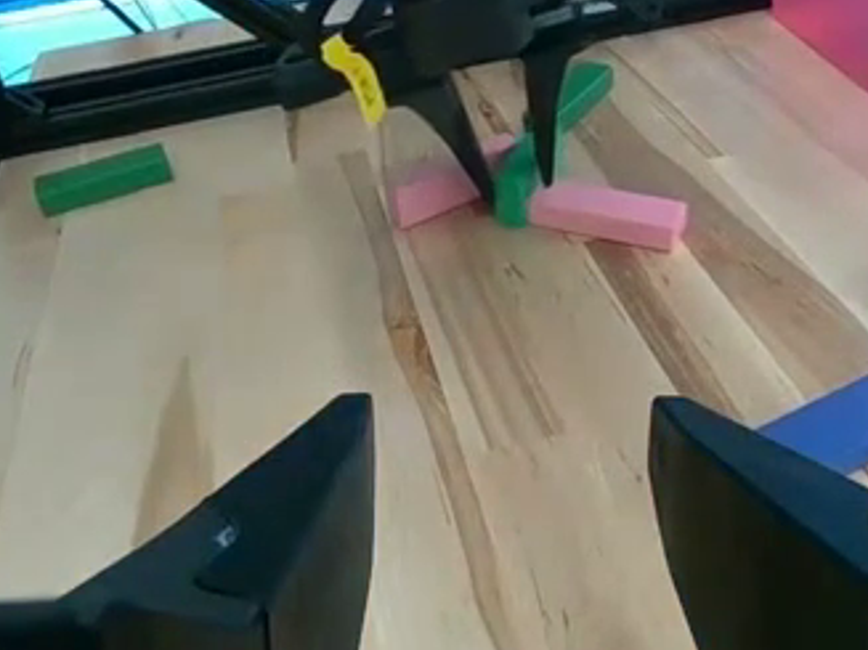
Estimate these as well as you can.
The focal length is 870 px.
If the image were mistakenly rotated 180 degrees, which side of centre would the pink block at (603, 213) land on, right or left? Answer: Left.
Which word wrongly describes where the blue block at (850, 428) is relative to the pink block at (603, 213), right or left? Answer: Left.
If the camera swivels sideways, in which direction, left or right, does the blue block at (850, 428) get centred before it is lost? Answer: Right.
